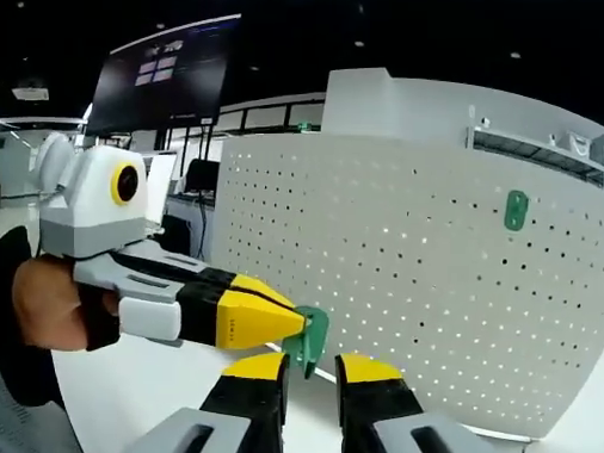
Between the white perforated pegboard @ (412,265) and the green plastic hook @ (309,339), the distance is 20 centimeters.
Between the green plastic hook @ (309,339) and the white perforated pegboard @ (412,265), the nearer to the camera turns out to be the green plastic hook.
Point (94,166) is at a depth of 10 centimeters.
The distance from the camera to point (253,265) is 43 centimeters.
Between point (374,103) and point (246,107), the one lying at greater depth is point (246,107).
